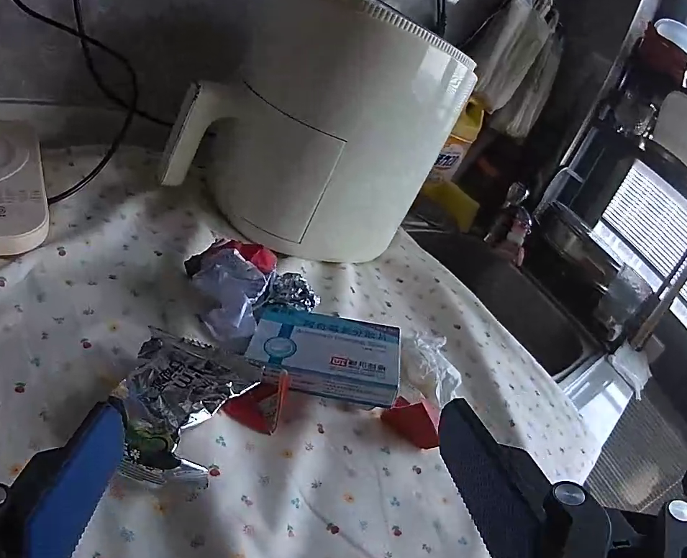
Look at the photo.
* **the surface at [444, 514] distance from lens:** 269 millimetres.
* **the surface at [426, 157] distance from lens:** 429 millimetres.
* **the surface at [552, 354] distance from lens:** 690 millimetres.
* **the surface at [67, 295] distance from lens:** 262 millimetres.
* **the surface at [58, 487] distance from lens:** 67 millimetres.
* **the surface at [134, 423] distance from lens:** 197 millimetres.
